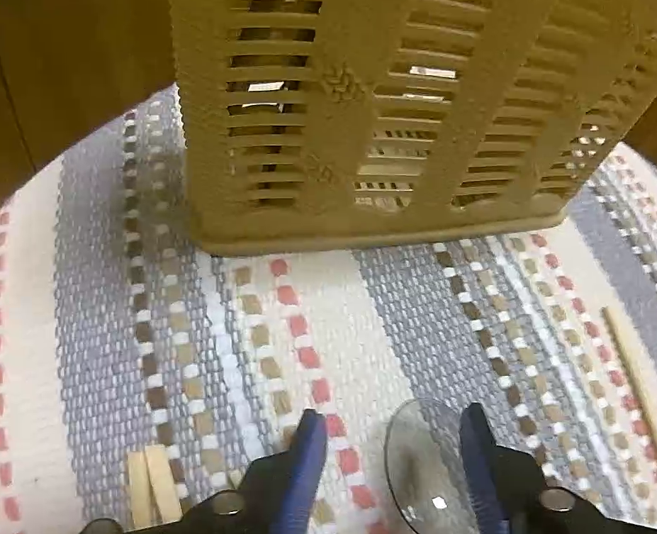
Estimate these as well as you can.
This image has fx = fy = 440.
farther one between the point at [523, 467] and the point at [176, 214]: the point at [176, 214]
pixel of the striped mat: [40, 354]
